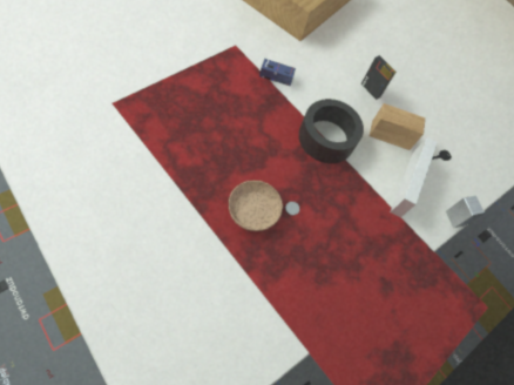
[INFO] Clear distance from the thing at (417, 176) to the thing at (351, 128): 0.101 m
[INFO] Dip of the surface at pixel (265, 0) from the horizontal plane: 90°
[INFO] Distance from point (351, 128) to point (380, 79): 0.125 m
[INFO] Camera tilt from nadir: 27°
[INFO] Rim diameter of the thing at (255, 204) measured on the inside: 0.080 m
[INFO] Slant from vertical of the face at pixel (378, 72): 1°
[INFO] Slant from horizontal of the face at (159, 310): 0°
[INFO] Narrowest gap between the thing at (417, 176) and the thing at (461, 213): 0.069 m
